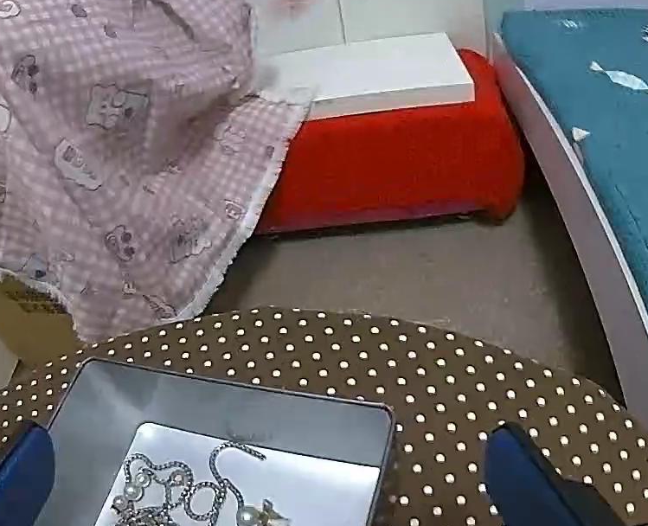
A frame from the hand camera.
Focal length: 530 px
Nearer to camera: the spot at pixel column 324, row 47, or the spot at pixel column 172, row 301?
spot at pixel column 172, row 301
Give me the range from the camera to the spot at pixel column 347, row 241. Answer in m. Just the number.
1.35
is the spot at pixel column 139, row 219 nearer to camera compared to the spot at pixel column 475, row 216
yes
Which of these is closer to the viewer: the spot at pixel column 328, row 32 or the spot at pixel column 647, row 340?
spot at pixel column 647, row 340
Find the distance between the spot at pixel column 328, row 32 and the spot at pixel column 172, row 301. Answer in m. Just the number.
0.83
